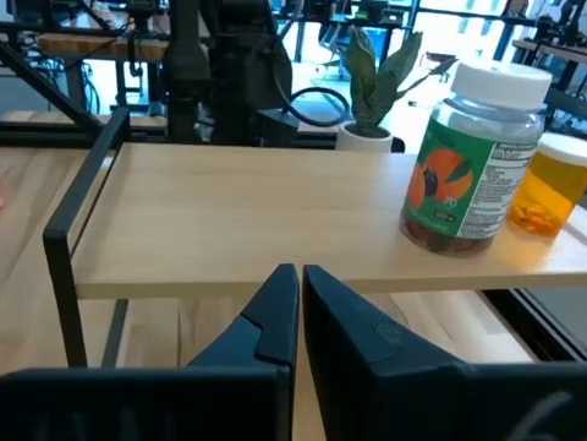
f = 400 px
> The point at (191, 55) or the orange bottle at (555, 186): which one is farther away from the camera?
point at (191, 55)
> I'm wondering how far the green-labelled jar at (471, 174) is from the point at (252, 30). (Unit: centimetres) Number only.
32.5
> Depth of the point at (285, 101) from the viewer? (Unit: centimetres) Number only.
45.2
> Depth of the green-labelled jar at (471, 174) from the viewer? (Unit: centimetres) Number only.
24.0
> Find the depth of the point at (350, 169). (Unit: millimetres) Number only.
379
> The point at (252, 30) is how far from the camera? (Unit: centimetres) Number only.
45.2
